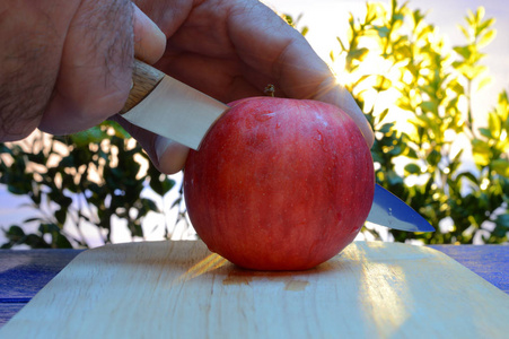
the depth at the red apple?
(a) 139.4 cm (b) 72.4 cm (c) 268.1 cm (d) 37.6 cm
d
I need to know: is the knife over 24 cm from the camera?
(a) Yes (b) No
a
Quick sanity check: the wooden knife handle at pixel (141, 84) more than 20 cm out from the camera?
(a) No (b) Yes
b
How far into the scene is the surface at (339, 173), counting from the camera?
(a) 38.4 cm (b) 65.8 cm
a
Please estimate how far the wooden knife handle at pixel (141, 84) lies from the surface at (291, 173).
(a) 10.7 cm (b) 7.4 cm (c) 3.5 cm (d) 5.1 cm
b
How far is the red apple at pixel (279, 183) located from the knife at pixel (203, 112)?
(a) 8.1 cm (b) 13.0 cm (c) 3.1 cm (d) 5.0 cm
d
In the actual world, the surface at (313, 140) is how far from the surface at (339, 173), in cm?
1.7 cm.
